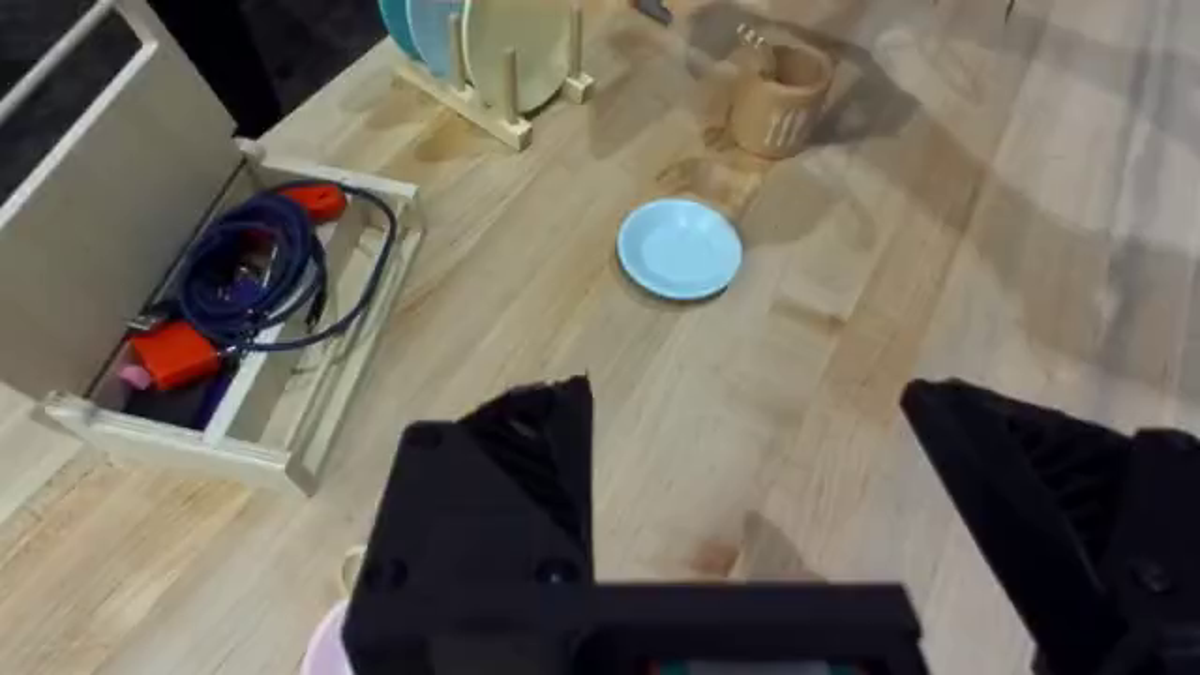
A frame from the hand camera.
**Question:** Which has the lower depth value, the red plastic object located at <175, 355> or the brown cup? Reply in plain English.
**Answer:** I'd say the red plastic object.

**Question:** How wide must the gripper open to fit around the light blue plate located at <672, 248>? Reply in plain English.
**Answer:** I'd estimate 0.079 metres.

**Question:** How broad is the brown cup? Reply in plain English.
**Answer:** Around 0.060 metres, I'd say.

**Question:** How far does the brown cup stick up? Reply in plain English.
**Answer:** Its top is 0.053 metres up.

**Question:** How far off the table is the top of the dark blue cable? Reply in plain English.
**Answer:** It reaches 0.059 metres.

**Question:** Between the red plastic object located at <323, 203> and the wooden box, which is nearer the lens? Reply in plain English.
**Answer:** The wooden box is in front.

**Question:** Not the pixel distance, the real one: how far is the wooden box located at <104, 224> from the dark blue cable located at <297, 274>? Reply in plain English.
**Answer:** Approximately 0.086 metres.

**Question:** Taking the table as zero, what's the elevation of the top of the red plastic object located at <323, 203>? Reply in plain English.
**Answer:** Its top is 0.055 metres up.

